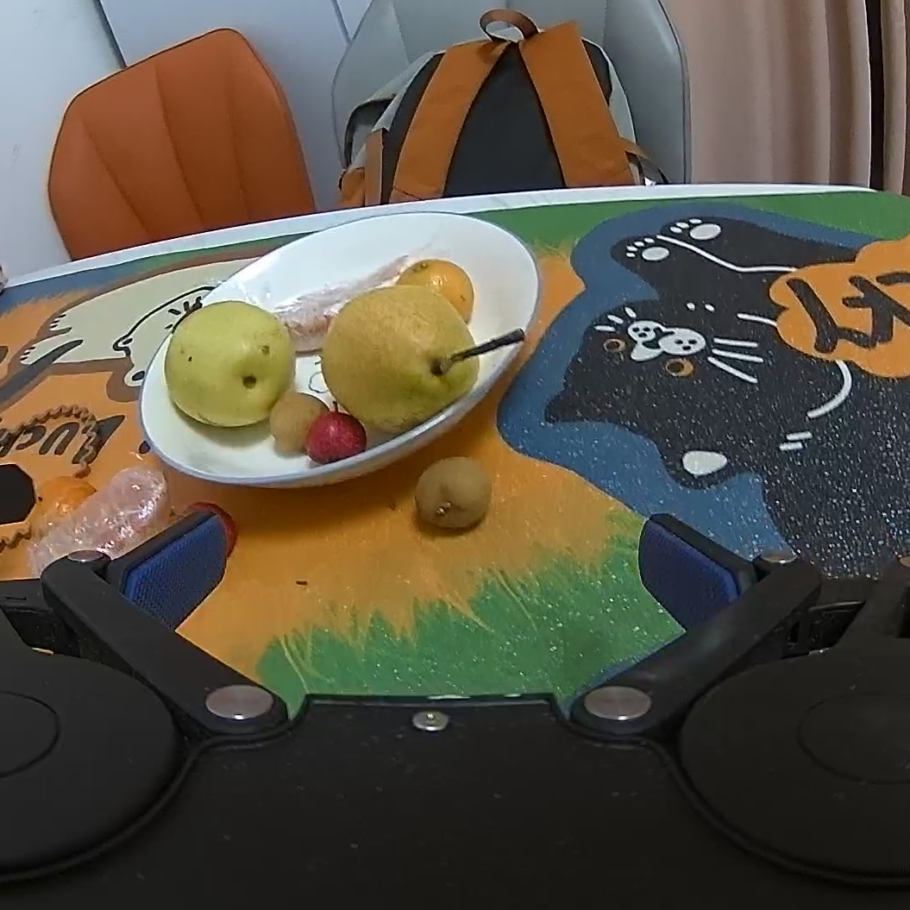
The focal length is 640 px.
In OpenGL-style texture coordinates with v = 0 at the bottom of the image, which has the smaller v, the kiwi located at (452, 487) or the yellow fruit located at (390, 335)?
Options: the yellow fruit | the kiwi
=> the kiwi
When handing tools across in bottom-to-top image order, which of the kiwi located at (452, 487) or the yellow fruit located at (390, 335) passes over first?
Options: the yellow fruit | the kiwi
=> the kiwi
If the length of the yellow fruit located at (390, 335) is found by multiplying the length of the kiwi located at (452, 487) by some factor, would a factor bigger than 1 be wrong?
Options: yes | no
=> no
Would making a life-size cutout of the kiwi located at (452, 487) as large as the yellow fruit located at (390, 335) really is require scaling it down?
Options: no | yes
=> no
